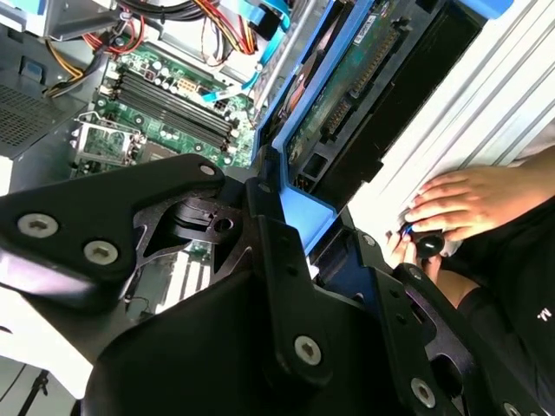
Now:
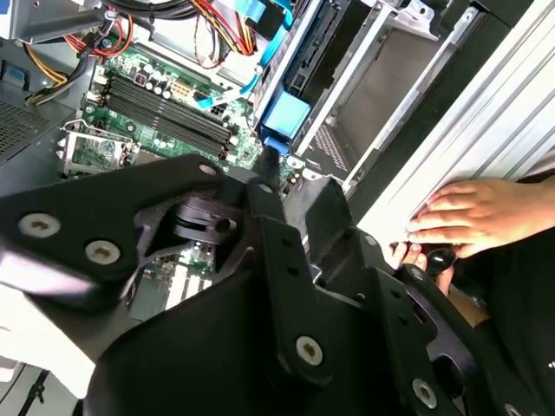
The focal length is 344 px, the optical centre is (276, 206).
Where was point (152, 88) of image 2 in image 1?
[160, 84]
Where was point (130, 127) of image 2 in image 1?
[138, 120]
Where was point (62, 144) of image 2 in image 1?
[76, 134]
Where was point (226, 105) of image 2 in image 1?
[228, 100]
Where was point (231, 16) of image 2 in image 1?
[234, 18]
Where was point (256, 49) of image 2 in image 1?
[256, 49]
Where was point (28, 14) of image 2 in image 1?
[58, 15]
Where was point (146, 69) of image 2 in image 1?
[155, 66]
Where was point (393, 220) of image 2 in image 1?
[386, 210]
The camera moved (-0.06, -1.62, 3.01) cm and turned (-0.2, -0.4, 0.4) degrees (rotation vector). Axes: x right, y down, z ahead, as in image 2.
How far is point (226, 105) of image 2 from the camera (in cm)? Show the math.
In image 1: (228, 100)
Lens distortion: small
Corrected for the turn = (228, 100) rotated by (0.2, 0.4, -0.4) degrees = (230, 99)
Shift in y = 99 - 105 = -6 px, too small to triangulate
Estimated depth ≈ 36.6 cm
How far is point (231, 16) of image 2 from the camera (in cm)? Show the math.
In image 1: (234, 18)
Lens distortion: small
Corrected for the turn = (234, 18) rotated by (0.2, 0.4, -0.4) degrees = (235, 17)
Shift in x = 235 - 231 = 4 px, too small to triangulate
Estimated depth ≈ 27.5 cm
